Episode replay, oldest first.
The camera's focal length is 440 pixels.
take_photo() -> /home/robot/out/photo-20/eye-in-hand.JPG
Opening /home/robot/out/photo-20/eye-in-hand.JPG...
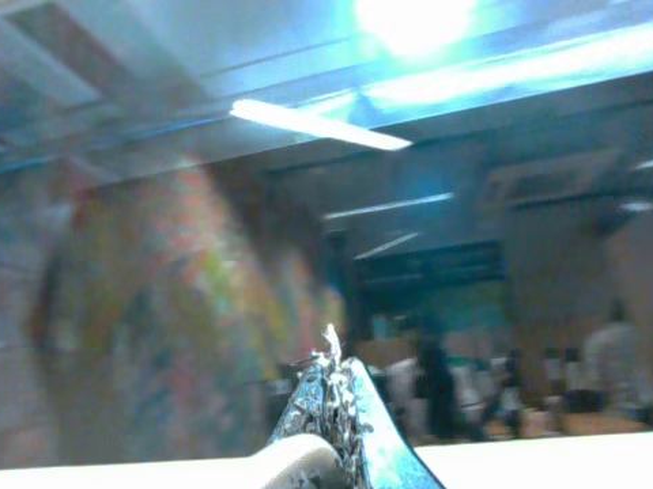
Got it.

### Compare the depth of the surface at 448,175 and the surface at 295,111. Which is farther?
The surface at 448,175.

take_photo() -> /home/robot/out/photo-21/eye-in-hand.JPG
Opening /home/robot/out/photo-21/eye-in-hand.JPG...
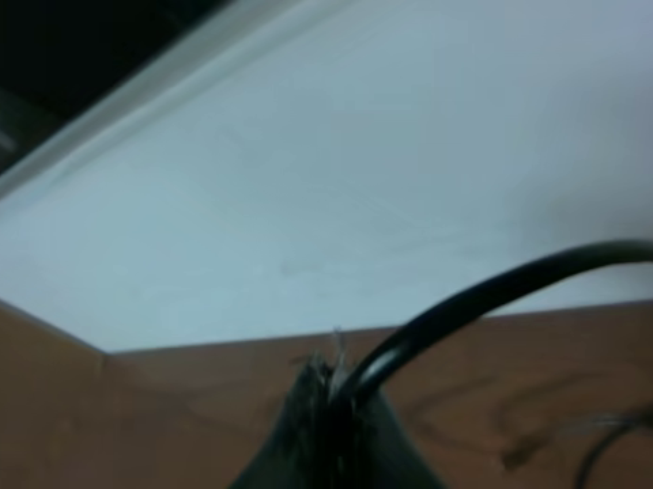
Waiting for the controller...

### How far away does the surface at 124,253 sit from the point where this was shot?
About 54 cm.

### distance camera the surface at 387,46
About 26 cm.

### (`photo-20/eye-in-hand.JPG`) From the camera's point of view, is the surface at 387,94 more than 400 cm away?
Nope.

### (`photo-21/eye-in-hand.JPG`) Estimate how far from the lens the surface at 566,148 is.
About 29 cm.

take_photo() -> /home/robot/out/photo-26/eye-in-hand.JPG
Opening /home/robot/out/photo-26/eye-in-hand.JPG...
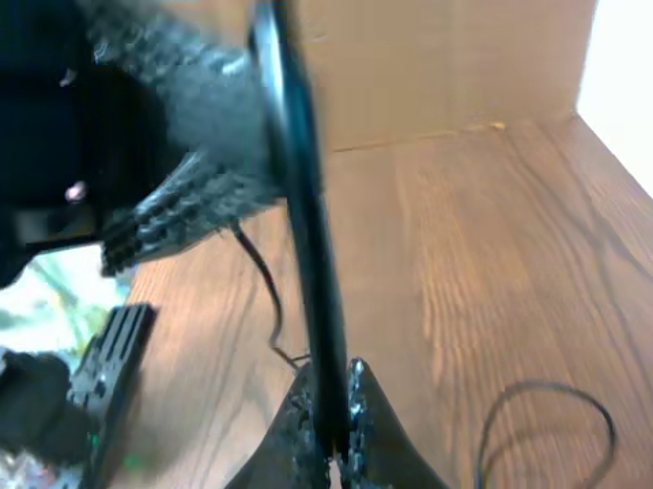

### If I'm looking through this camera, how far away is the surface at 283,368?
About 55 cm.

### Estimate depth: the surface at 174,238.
About 10 cm.

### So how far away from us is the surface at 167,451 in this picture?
About 50 cm.

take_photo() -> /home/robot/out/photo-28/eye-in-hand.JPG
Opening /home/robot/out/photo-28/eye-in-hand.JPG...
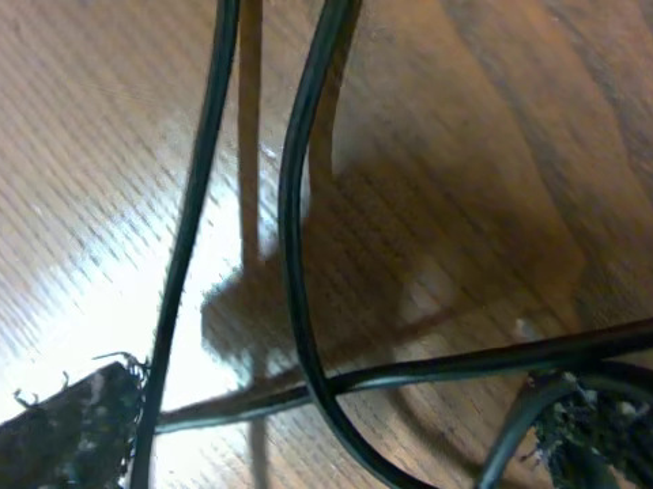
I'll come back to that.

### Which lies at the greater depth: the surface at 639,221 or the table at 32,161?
The table at 32,161.

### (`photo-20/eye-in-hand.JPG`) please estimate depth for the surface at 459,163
About 289 cm.

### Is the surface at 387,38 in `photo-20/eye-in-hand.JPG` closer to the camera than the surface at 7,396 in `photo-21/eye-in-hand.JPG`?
Nope.

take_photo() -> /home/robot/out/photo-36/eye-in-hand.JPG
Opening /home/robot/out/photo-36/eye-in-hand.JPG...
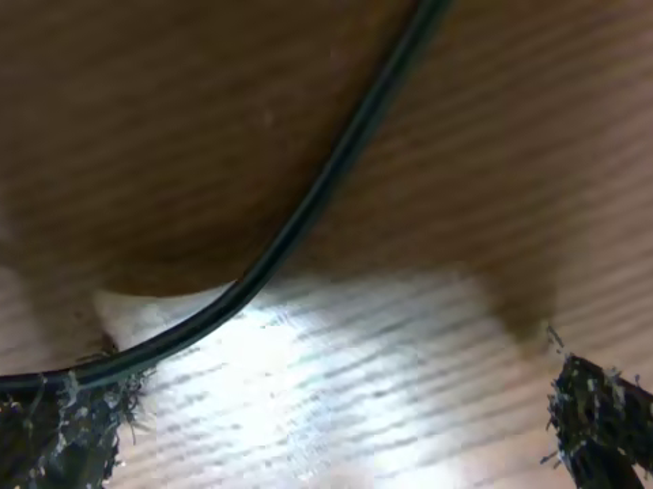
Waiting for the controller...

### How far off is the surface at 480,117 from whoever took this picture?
About 8 cm.

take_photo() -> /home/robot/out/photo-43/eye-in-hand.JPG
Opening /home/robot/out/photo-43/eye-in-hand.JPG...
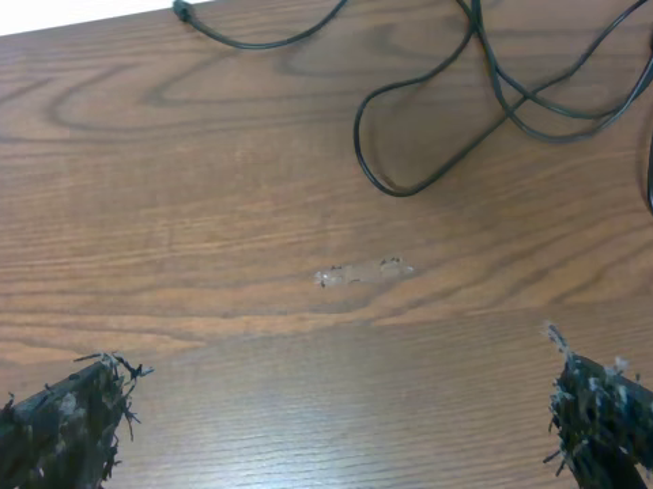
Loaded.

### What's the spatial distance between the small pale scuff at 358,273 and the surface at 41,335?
About 28 cm.

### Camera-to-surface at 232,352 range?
About 37 cm.

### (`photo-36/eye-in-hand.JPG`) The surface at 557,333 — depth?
About 10 cm.

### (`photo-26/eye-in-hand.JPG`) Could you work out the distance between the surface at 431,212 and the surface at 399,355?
About 26 cm.

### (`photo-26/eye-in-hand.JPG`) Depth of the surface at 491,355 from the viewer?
About 51 cm.

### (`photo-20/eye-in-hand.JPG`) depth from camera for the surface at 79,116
About 197 cm.

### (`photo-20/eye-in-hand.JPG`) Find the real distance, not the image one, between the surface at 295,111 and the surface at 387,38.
About 62 cm.

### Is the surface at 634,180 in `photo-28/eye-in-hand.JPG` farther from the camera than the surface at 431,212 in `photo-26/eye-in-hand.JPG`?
Nope.

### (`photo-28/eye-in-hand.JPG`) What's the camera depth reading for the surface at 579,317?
About 9 cm.

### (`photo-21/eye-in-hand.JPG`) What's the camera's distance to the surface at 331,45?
About 26 cm.

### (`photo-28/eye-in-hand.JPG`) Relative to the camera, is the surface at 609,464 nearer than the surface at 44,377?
Yep.

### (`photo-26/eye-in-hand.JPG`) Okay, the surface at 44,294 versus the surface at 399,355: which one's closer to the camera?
The surface at 399,355.

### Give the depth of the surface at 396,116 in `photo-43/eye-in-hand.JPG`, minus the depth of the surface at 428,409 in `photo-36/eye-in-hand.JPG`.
30 cm.

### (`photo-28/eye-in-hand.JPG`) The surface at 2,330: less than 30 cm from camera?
Yep.

